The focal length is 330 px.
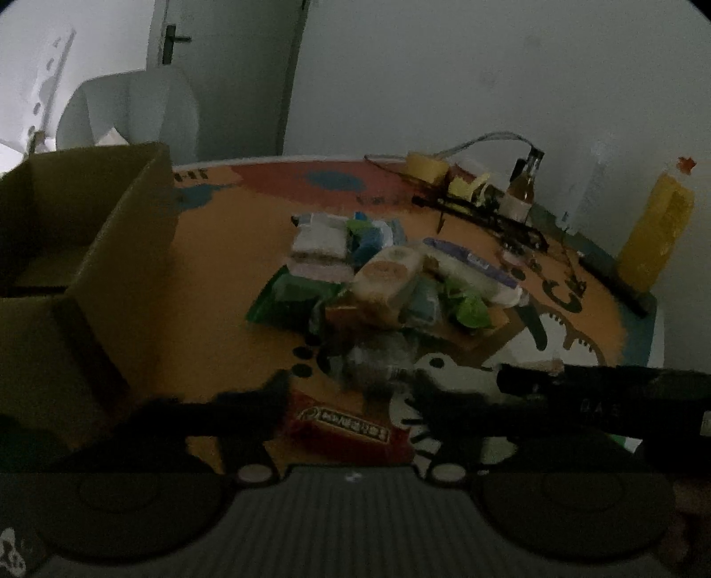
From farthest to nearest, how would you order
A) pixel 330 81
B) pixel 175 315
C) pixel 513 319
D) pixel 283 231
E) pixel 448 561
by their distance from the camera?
pixel 330 81 > pixel 283 231 > pixel 513 319 > pixel 175 315 > pixel 448 561

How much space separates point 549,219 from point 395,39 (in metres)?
0.921

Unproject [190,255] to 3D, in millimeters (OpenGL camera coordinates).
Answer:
(-146, 38, -275)

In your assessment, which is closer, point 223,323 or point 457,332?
point 223,323

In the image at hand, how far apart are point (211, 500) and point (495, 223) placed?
21.48 inches

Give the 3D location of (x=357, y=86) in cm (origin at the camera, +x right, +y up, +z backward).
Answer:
(2.2, 91.8, -123.0)

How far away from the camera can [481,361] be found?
0.804ft

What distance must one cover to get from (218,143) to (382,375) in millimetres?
1951

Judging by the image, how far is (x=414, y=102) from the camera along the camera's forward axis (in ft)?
3.322

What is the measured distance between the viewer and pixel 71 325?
8.6cm

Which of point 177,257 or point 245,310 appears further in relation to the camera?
point 177,257

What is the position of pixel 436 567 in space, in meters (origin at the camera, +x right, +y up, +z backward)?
(0.012, -0.039, -0.035)

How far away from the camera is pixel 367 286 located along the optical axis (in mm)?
215

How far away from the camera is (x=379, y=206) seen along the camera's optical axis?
440mm

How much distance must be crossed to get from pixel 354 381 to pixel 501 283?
6.87 inches

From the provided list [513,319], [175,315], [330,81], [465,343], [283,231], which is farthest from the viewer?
[330,81]

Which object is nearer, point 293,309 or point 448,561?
point 448,561

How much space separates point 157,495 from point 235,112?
6.668 feet

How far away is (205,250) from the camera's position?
28.6 cm

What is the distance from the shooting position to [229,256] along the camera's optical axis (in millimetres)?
286

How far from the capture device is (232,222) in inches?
13.08

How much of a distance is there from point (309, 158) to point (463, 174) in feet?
1.277

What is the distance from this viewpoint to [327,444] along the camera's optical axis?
0.513 feet
